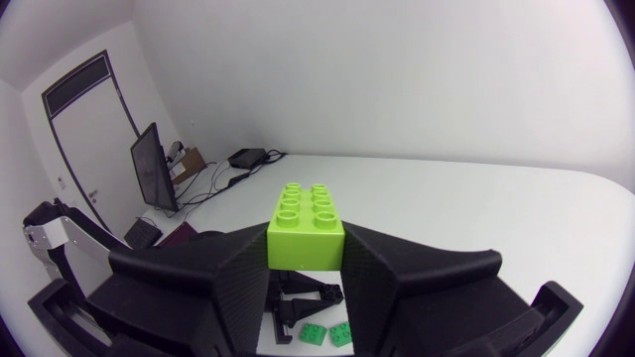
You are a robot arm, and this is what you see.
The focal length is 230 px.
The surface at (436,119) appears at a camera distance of 520 millimetres.
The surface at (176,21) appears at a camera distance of 1079 millimetres.
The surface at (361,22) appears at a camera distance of 495 millimetres.
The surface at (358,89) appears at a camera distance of 632 millimetres.
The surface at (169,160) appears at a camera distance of 1121 millimetres.
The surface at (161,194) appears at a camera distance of 883 millimetres.
